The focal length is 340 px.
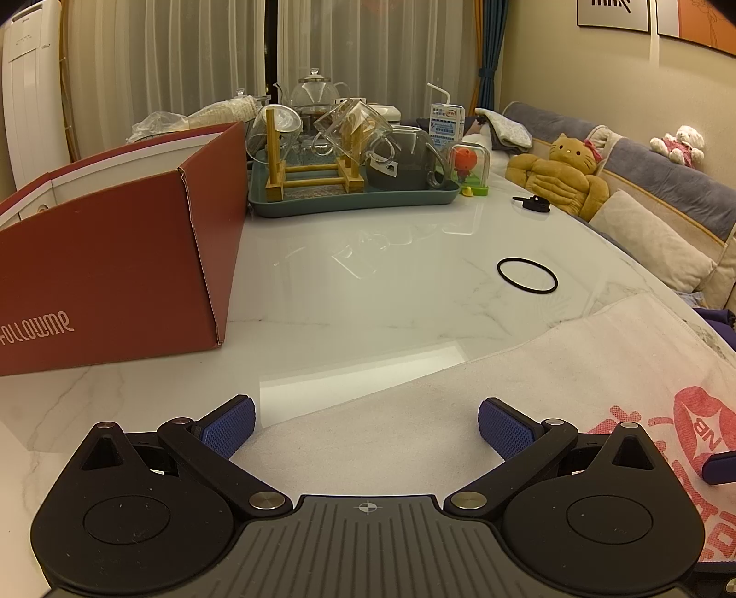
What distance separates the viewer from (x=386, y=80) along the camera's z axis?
4.739 feet

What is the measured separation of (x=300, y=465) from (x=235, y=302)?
128 millimetres

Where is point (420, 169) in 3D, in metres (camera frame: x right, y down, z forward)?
(0.063, -0.157, 0.390)

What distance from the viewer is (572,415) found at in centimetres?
14.5

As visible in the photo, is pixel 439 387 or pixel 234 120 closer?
pixel 439 387

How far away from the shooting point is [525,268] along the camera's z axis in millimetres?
268

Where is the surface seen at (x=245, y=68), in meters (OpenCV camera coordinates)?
(-0.594, -1.131, 1.319)

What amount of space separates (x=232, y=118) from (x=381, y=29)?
1330 mm

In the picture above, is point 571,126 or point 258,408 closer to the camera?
point 258,408

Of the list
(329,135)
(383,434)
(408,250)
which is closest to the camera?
(383,434)

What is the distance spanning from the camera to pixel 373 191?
38.4 cm

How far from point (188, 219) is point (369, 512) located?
137 millimetres

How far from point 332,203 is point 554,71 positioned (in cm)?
187.8

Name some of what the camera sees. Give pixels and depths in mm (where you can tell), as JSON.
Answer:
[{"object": "small toy", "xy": [470, 168], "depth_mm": 414}, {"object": "black ring", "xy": [527, 274]}, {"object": "milk carton", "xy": [445, 124], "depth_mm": 495}, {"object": "red cardboard box", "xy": [115, 258], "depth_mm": 132}]

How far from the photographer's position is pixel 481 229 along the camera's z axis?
33.0 cm

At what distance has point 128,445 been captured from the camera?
6.7cm

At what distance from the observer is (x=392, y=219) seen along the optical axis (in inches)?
13.22

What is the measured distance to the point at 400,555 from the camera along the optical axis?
0.143 feet
